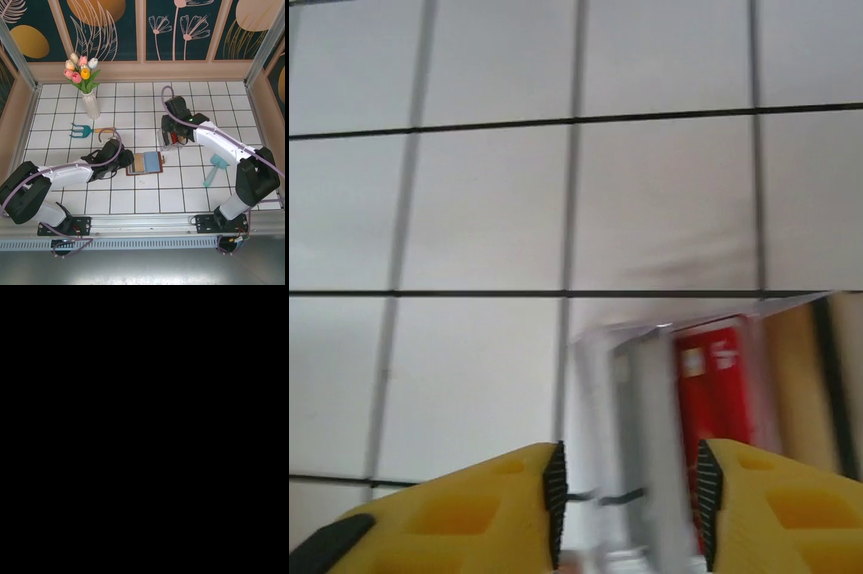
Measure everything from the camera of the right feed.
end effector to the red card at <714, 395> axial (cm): 7
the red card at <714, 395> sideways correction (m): 0.03 right
